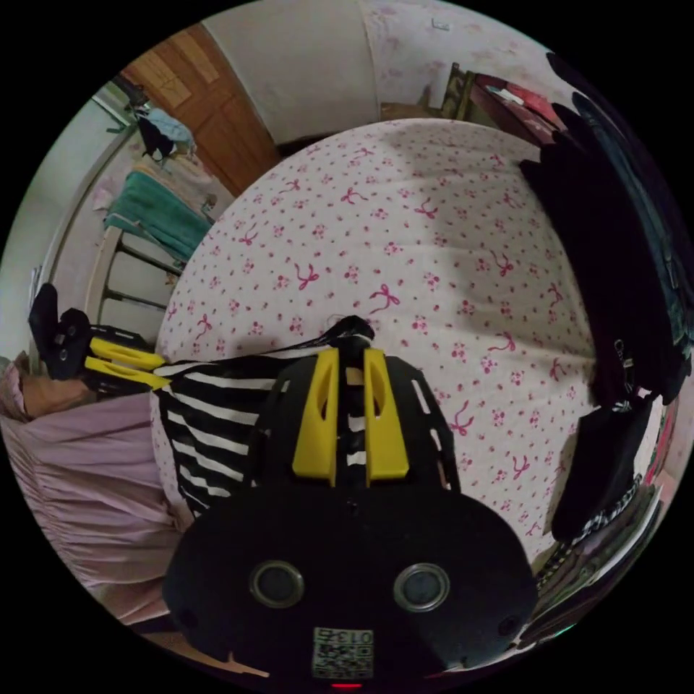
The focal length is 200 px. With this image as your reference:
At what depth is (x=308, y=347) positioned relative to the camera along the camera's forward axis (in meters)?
0.162

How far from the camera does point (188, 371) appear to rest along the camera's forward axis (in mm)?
163

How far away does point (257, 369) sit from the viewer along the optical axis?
6.35 inches
